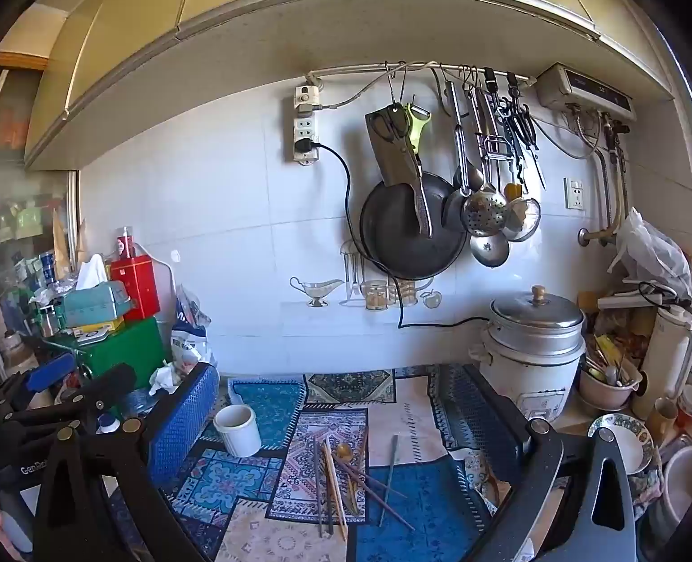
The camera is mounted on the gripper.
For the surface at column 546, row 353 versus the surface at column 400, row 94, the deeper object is the surface at column 400, row 94.
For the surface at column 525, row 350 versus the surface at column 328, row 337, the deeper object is the surface at column 328, row 337.
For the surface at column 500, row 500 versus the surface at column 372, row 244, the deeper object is the surface at column 372, row 244.
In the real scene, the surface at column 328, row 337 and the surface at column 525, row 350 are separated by forty-seven centimetres, point to point.
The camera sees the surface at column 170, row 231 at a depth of sixty-eight centimetres.
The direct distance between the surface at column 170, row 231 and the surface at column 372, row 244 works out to fifty-eight centimetres.
